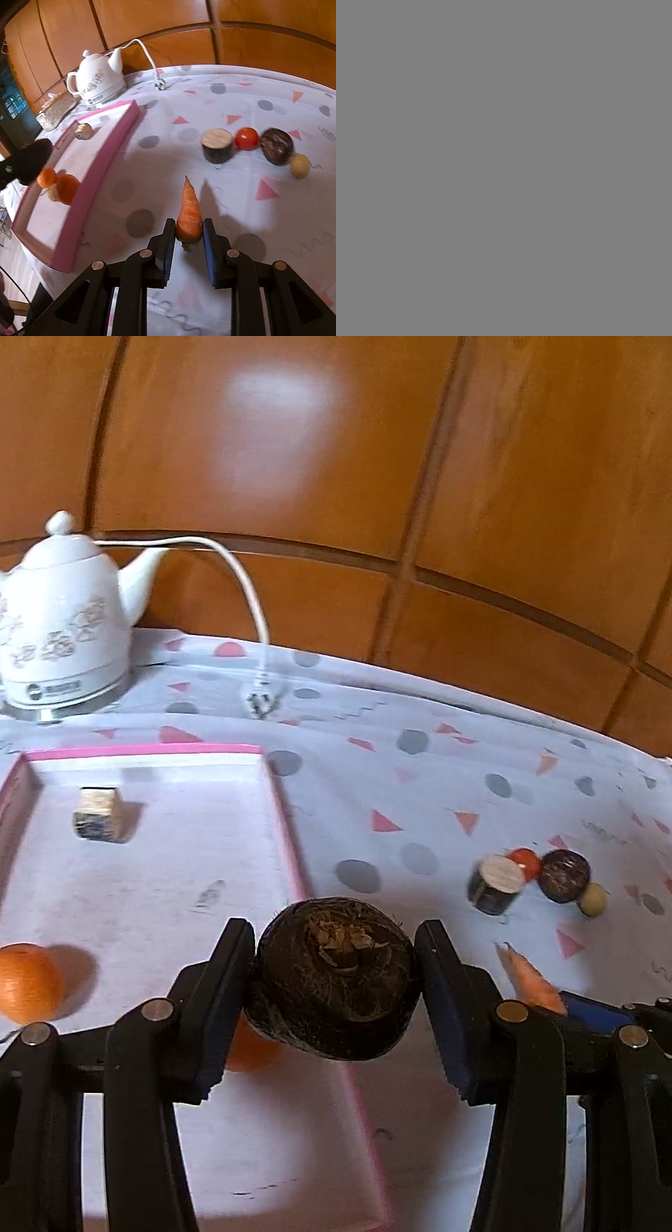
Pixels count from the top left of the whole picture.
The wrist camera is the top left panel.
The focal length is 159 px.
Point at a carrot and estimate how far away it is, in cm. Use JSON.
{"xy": [190, 212], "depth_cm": 11.9}
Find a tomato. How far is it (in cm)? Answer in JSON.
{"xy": [247, 138], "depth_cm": 17.3}
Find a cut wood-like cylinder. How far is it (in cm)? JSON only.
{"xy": [217, 145], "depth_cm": 16.3}
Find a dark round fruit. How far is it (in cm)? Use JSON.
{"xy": [277, 150], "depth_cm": 15.1}
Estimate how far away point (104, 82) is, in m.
0.339
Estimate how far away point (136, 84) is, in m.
0.429
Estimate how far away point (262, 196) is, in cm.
14.7
